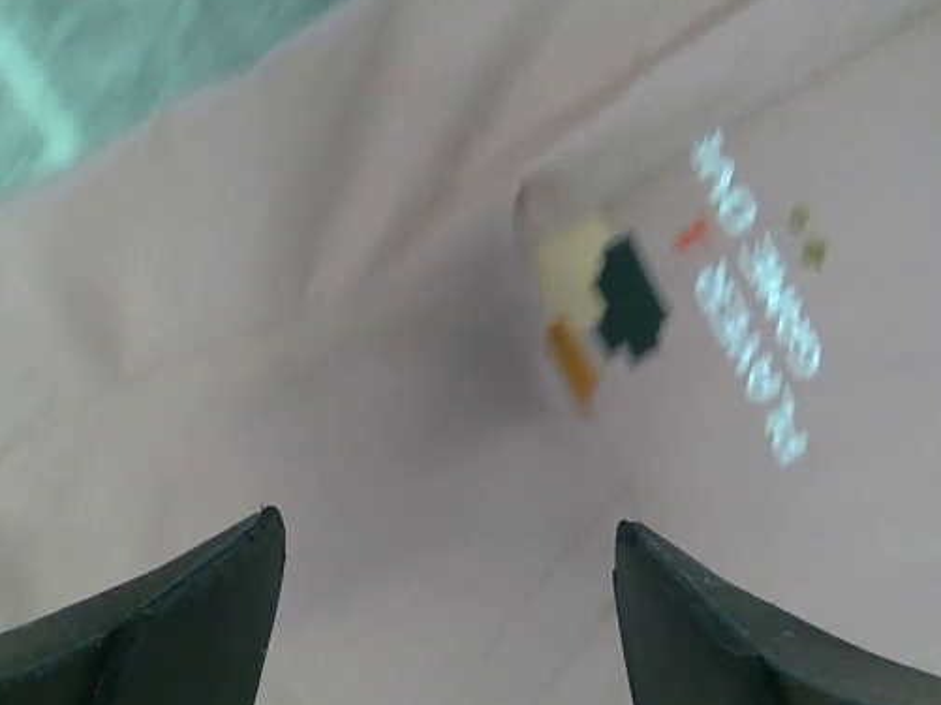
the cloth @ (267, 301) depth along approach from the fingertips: 97 millimeters
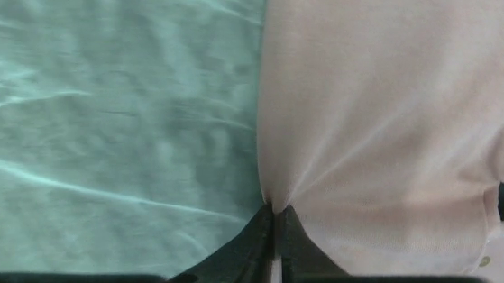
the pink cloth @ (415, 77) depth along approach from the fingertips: 26 millimeters
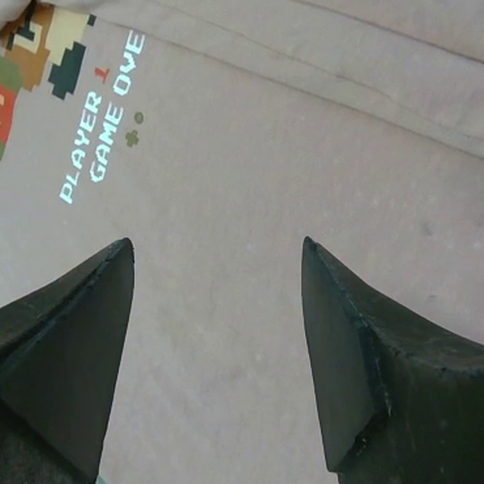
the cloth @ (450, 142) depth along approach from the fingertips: 77 millimeters
